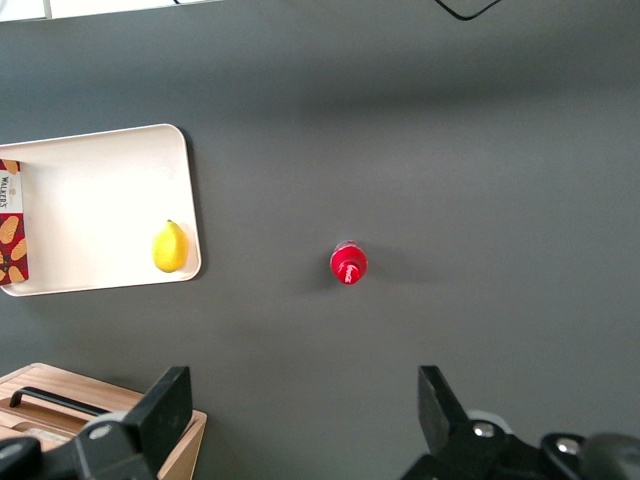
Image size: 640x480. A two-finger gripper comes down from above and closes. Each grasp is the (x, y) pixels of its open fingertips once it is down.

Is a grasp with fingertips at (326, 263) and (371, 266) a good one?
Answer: Yes

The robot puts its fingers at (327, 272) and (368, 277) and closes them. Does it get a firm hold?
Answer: Yes

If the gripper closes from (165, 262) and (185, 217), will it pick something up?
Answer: No

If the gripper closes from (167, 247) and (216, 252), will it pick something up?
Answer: No

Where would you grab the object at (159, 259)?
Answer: [[149, 244], [198, 253]]

